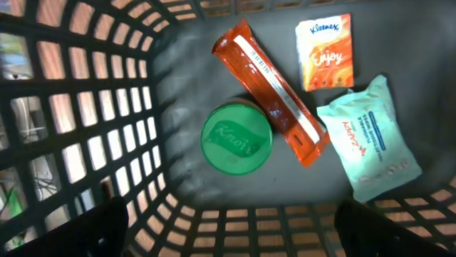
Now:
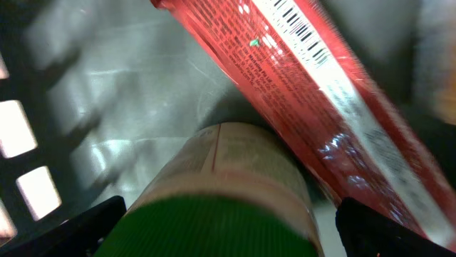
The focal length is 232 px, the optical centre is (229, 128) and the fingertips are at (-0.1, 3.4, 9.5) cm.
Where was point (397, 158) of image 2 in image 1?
[295, 105]
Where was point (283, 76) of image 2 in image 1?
[255, 78]
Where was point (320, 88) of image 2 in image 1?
[268, 81]
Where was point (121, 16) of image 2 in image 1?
[193, 55]
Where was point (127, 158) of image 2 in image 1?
[186, 118]
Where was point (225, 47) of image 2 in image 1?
[237, 67]
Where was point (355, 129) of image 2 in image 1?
[280, 95]
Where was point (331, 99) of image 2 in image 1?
[271, 84]
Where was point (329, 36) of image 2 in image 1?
[269, 64]
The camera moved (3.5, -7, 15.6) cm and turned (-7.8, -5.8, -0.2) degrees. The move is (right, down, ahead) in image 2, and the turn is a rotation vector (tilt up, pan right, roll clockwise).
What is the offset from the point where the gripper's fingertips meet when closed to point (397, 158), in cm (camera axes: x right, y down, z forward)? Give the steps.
Same point in image 1: (295, 105)
Lens distortion: small
Without the rotation = (295, 105) rotated by (7.8, 5.8, 0.2) degrees = (323, 71)
Shift in y = 71 − 158 = -87 px
Pixels from centre = 71 − 128 = -57 px
Depth = (focal length × move down − pixels from centre × move ahead) / shift = (232 × (-7) − (-57) × 15.6) / (-87) = (-1624 − (-889.2)) / (-87) = -734.8 / (-87) = 8.4 cm
Right of the camera = (x − centre x) × depth / focal length = (397 − 229) × 8.4 / 232 = 6.1 cm
Down from the camera = (y − centre y) × depth / focal length = (158 − 128) × 8.4 / 232 = 1.1 cm
Offset = (right, down, depth) − fingertips = (6.1, 1.1, 8.4) − (-0.1, 3.4, 9.5) = (6.2, -2.3, -1.1) cm
Is that point where the fingertips would close? no
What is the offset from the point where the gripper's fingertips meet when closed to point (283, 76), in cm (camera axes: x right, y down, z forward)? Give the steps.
Same point in image 1: (255, 78)
Lens distortion: small
Without the rotation = (255, 78) rotated by (7.8, 5.8, 0.2) degrees = (281, 43)
Shift in y = 43 − 76 = -33 px
Pixels from centre = 43 − 128 = -85 px
Depth = (focal length × move down − pixels from centre × move ahead) / shift = (232 × (-7) − (-85) × 15.6) / (-33) = (-1624 − (-1326)) / (-33) = -298 / (-33) = 9.0 cm
Right of the camera = (x − centre x) × depth / focal length = (283 − 229) × 9.0 / 232 = 2.1 cm
Down from the camera = (y − centre y) × depth / focal length = (76 − 128) × 9.0 / 232 = -2.0 cm
Offset = (right, down, depth) − fingertips = (2.1, -2.0, 9.0) − (-0.1, 3.4, 9.5) = (2.2, -5.4, -0.5) cm
Is that point where the fingertips would close? no
